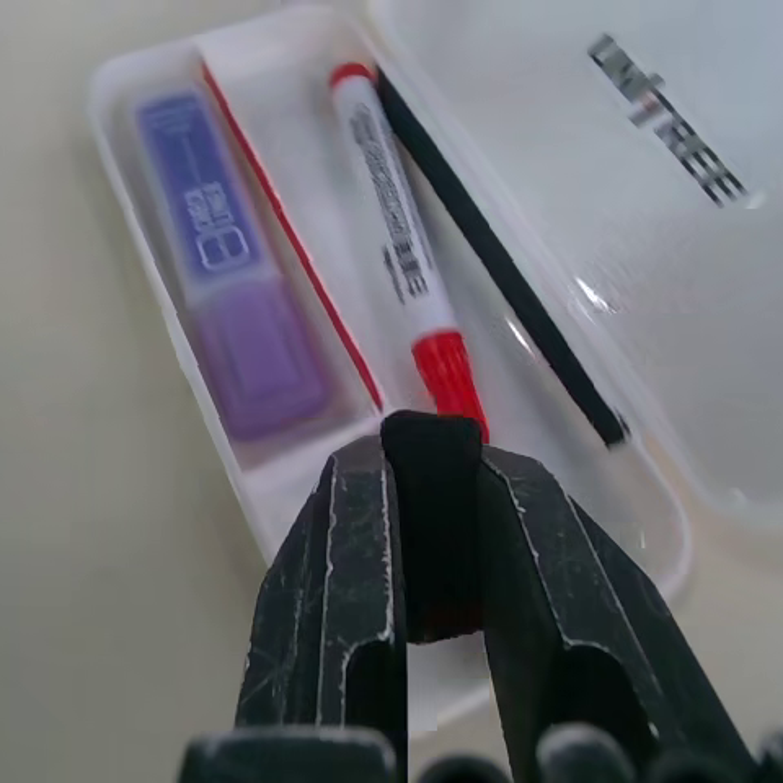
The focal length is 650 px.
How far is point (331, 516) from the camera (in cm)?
7.3
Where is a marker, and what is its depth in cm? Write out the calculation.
Position in the image: (437, 343)
Edge pixels: (382, 264), (430, 248)
Size in pixels = sqrt((430 - 382)^2 + (264 - 248)^2) = 51 px
Real size: about 1.3 cm
Distance = focal length * real size / size in pixels = 650 * 1.3 / 51 = 16.6 cm
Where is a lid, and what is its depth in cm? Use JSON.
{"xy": [684, 167], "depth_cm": 14.4}
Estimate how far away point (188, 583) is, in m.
0.145
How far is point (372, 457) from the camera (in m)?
0.087
